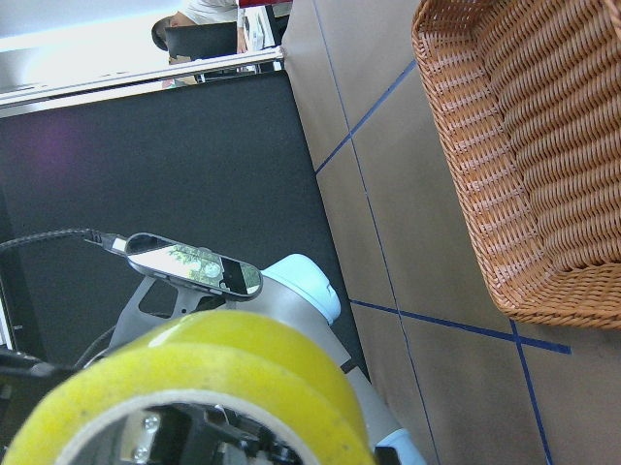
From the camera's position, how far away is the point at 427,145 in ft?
2.198

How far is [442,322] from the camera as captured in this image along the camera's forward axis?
768 millimetres

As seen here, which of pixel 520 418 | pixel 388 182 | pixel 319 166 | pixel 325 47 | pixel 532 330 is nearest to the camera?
pixel 532 330

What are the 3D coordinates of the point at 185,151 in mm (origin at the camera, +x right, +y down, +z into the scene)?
(-373, -236, 1330)

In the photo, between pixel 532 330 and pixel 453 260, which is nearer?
pixel 532 330

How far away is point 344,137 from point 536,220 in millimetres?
616

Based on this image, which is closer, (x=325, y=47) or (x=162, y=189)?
(x=325, y=47)

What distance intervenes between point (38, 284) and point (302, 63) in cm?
93.7

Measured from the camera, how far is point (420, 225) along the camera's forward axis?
0.759 metres

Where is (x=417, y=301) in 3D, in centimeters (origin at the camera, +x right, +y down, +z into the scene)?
(20.2, 13.5, 85.6)

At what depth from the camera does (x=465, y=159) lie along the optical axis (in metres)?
0.485

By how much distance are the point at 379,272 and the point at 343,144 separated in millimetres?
311

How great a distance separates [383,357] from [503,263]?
75.3cm

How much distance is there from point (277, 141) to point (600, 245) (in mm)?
1087

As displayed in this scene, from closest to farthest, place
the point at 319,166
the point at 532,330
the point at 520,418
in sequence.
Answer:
the point at 532,330
the point at 520,418
the point at 319,166

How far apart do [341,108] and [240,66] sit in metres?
0.491

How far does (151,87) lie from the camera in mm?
1321

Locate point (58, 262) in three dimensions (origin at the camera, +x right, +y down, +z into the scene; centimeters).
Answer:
(-69.3, 8.5, 122.7)

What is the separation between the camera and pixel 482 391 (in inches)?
27.20

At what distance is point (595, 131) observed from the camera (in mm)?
376

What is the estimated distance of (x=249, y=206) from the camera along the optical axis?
4.435 feet

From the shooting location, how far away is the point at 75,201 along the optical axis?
1270mm

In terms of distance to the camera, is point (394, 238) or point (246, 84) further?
point (246, 84)
